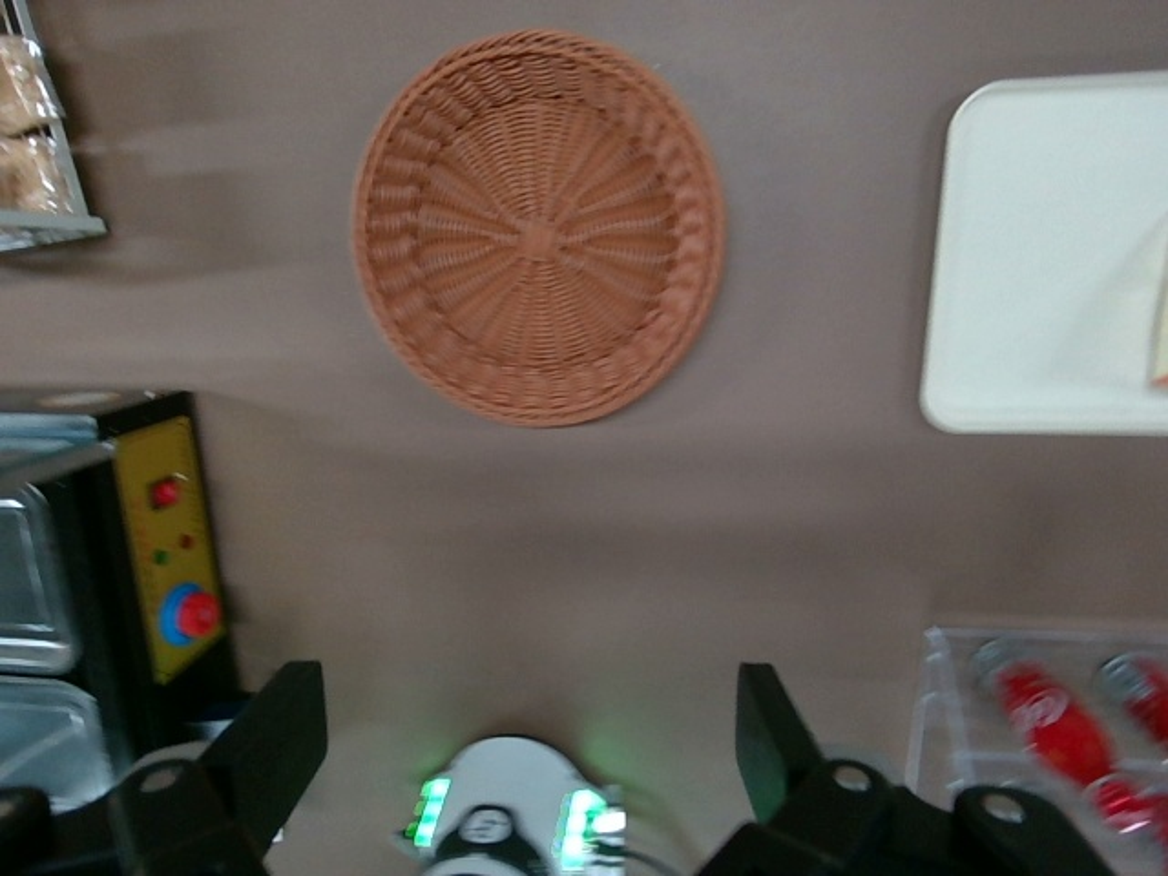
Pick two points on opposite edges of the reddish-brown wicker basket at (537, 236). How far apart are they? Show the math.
Actual size ≈ 28.9 cm
Edges: (354, 228), (723, 228)
Size in pixels = 723 - 354 = 369 px
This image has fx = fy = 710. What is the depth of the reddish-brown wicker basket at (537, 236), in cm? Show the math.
Depth = focal length · actual size / size in pixels = 710 · 28.9 / 369 = 55.6 cm
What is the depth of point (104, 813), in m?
0.10
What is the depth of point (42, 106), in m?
0.58
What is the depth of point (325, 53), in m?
0.58
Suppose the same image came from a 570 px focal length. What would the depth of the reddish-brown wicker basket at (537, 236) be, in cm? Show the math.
Depth = focal length · actual size / size in pixels = 570 · 28.9 / 369 = 44.6 cm
